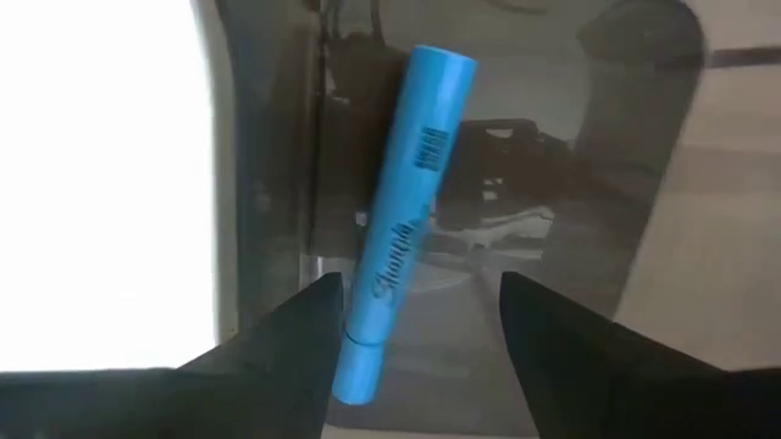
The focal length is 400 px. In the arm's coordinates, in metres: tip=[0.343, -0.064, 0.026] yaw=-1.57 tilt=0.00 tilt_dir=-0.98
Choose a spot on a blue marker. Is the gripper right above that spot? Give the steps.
Blue marker: at (397, 209)
Going straight down, the gripper lands at: (416, 241)
Offset right in the image ~ -0.007 m
Offset up in the image ~ 0.020 m
Image right, in the arm's axes = (cos(yaw), sin(yaw)) = (cos(-1.57), sin(-1.57)) = (0.001, -1.000)
Image up, in the arm's axes = (-sin(yaw), cos(yaw)) = (1.000, 0.001)
Move = offset right * image right + offset up * image up = -0.007 * (0.001, -1.000) + 0.020 * (1.000, 0.001) = (0.020, 0.007) m
Goal = tip + move = (0.343, -0.064) + (0.020, 0.007) = (0.363, -0.057) m
Length of the move = sqrt(0.020**2 + 0.007**2) = 0.021 m
Lined up (within 0.02 m)? 0.021 >= 0.02, so no
